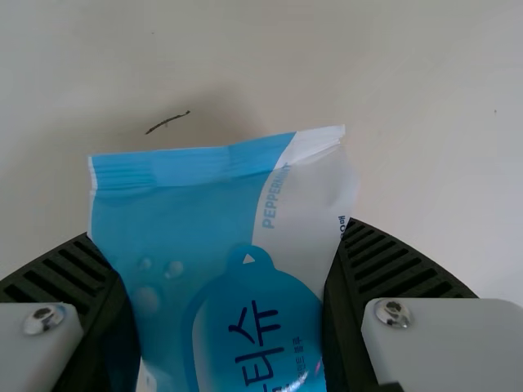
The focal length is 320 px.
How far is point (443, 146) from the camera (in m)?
0.17
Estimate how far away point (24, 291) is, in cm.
7.6
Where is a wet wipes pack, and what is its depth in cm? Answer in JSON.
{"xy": [204, 196], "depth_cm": 9.6}
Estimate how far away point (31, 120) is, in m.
0.14
